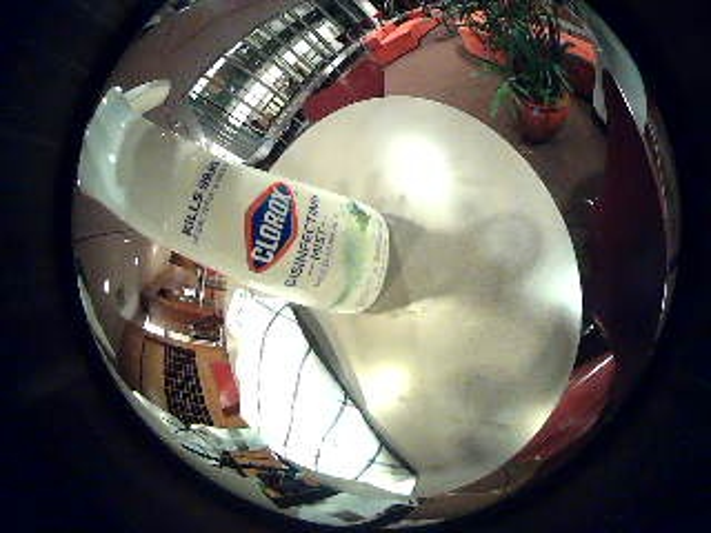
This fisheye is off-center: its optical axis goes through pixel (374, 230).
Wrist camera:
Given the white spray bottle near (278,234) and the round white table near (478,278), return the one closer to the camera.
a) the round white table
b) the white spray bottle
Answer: b)
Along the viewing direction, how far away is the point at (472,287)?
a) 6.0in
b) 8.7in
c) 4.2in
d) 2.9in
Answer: c)
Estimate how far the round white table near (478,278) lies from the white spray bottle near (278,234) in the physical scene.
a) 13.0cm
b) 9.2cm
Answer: a)
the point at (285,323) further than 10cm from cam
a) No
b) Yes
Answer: b)
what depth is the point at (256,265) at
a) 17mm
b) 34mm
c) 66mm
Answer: c)
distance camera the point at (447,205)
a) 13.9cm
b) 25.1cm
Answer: a)
